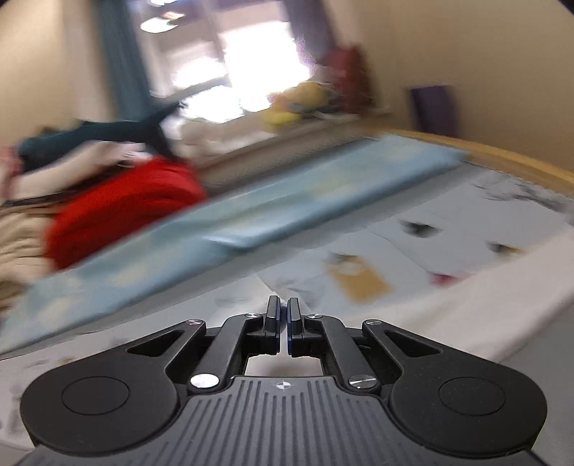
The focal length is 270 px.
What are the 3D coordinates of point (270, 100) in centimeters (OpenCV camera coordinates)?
(-7.9, -75.1, 130.2)

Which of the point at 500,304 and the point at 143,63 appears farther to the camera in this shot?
the point at 143,63

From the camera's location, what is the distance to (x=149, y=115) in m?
0.75

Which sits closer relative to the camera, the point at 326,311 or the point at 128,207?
the point at 326,311

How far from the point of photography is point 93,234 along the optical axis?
655mm

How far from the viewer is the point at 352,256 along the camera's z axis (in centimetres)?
44.3

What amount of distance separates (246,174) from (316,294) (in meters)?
0.90

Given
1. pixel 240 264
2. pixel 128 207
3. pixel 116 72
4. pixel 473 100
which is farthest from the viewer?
pixel 116 72

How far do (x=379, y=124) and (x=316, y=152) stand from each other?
409 millimetres

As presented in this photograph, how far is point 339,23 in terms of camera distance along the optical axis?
1.15 metres

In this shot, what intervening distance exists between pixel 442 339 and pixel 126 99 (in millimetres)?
1989

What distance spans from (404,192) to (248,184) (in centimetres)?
63.9

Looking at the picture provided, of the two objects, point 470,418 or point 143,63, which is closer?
point 470,418

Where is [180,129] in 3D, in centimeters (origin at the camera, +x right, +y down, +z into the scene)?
(-49.8, -53.4, 114.3)

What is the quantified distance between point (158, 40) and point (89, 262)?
1.92m

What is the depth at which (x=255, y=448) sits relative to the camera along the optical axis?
0.124 ft

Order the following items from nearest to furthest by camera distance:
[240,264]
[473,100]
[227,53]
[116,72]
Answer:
[240,264] < [473,100] < [116,72] < [227,53]

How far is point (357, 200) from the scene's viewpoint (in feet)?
2.00

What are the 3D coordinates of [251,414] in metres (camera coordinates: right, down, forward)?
(-0.007, 0.036, 0.047)

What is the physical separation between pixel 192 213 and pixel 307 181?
33.6 centimetres

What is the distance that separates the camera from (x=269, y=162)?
1228mm

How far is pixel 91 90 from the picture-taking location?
3.456 feet

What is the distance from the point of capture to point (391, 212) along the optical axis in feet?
1.73
